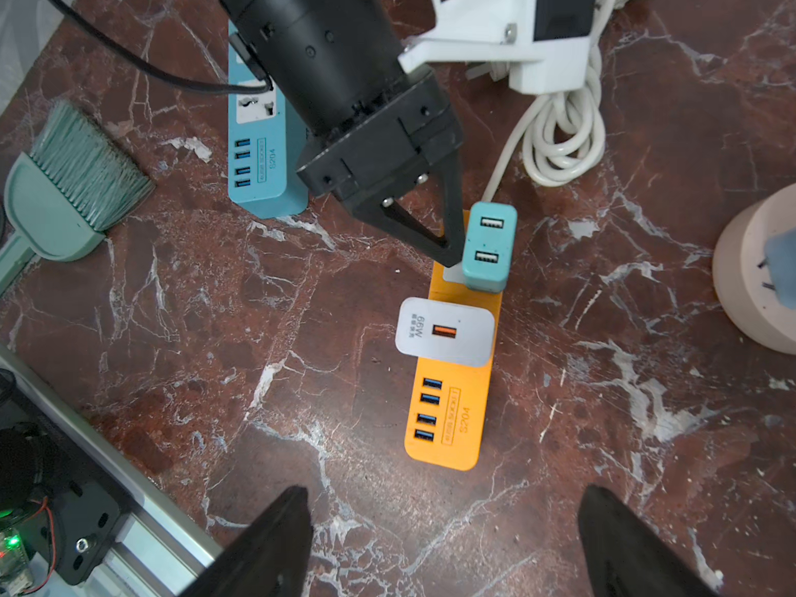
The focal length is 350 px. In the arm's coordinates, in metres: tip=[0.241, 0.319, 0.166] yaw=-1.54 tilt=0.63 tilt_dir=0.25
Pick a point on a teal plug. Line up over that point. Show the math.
Teal plug: pixel (492, 227)
Spot straight below the gripper: (478, 420)
Gap right in the image ≈ 0.011 m
Gap up in the image ≈ 0.103 m
Image right, in the arm's axes = (cos(yaw), sin(yaw)) = (cos(-1.54), sin(-1.54)) = (0.031, -1.000)
Image up, in the arm's axes = (-sin(yaw), cos(yaw)) = (1.000, 0.031)
Move = gap right × image right + gap up × image up = 0.011 × (0.031, -1.000) + 0.103 × (1.000, 0.031) = (0.103, -0.008) m
New position = tip + move = (0.241, 0.319) + (0.103, -0.008) = (0.344, 0.311) m
Distance to move = √(0.103² + (-0.008)²) = 0.103 m
Lined up before moving (within 0.02 m)? 0.103 ≥ 0.02, so no
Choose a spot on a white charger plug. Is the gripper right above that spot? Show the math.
White charger plug: pixel (443, 332)
Spot straight below the gripper: (478, 420)
Gap right in the image ≈ -0.014 m
Gap up in the image ≈ 0.049 m
Image right, in the arm's axes = (cos(yaw), sin(yaw)) = (cos(-1.54), sin(-1.54)) = (0.031, -1.000)
Image up, in the arm's axes = (-sin(yaw), cos(yaw)) = (1.000, 0.031)
Move = gap right × image right + gap up × image up = -0.014 × (0.031, -1.000) + 0.049 × (1.000, 0.031) = (0.049, 0.016) m
New position = tip + move = (0.241, 0.319) + (0.049, 0.016) = (0.290, 0.335) m
Distance to move = √(0.049² + 0.016²) = 0.052 m
Lined up (within 0.02 m)? 0.052 ≥ 0.02, so no
